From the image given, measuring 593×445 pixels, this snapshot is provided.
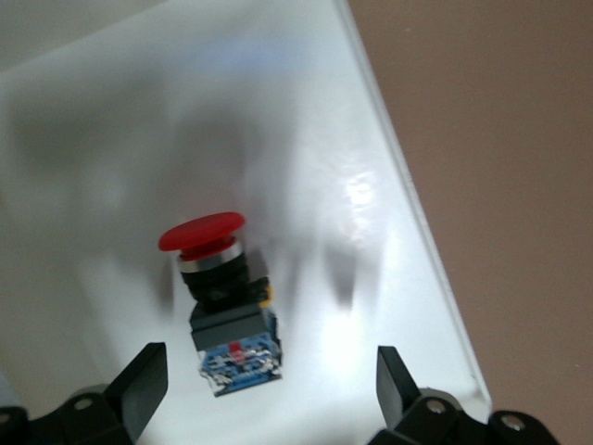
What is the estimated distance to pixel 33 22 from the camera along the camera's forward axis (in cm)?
21.1

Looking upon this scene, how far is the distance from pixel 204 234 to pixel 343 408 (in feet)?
0.43

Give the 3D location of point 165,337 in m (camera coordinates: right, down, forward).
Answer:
(-0.074, 0.063, 0.198)

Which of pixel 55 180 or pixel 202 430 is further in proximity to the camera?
pixel 202 430

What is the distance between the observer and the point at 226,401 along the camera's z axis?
206 millimetres

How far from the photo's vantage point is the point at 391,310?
0.20 m

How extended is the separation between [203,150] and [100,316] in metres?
0.11

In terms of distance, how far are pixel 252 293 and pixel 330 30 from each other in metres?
0.14

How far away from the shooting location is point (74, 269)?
19.0 centimetres

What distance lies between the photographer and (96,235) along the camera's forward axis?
0.19m

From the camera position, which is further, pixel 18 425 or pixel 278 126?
pixel 278 126

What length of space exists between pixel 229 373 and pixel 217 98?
13.6 centimetres

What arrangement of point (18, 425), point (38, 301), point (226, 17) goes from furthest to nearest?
point (38, 301) > point (226, 17) > point (18, 425)

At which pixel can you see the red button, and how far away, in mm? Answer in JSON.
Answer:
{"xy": [220, 288], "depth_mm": 163}

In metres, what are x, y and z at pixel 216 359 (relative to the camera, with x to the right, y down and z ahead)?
(-0.039, 0.065, 0.171)

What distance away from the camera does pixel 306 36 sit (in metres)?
0.17

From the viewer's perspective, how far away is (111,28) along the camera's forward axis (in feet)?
0.56

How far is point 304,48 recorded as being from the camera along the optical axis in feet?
0.58
